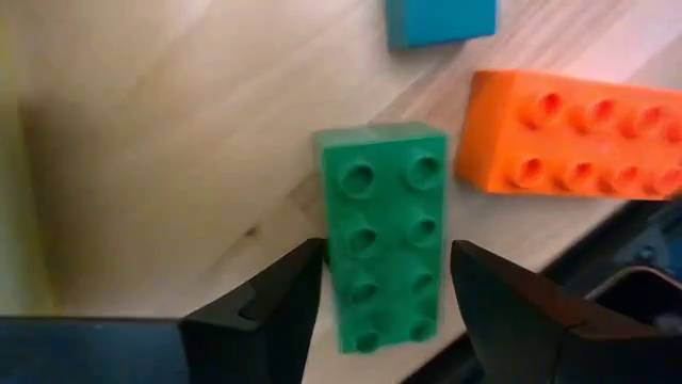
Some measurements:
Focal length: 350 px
Q1. What distance separates the green block from the camera (millimetres)? Answer in JSON.
A1. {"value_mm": 93}

Q2. how wide the green block is (millimetres)? Answer in JSON.
A2. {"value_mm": 32}

Q3. Quick question, how long is the green block (millimetres)? Answer in JSON.
A3. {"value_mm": 66}

